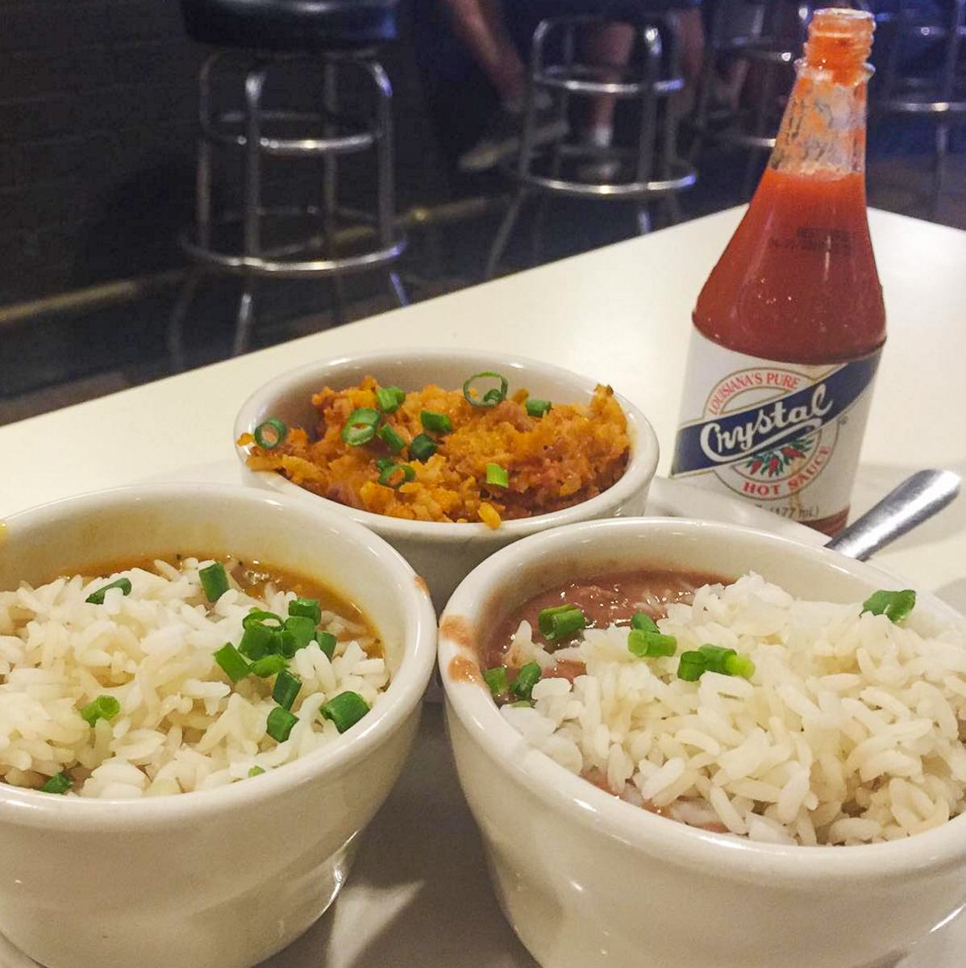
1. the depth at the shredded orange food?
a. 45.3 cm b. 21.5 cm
a.
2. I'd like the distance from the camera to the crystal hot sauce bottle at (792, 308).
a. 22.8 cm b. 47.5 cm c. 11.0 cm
b.
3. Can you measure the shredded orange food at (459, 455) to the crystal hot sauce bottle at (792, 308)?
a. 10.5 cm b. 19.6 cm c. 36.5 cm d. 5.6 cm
a.
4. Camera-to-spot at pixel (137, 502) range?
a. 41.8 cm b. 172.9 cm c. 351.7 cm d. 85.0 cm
a.
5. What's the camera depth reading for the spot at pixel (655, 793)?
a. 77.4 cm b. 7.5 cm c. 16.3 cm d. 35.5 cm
d.
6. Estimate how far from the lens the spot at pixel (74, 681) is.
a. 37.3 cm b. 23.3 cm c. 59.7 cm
a.
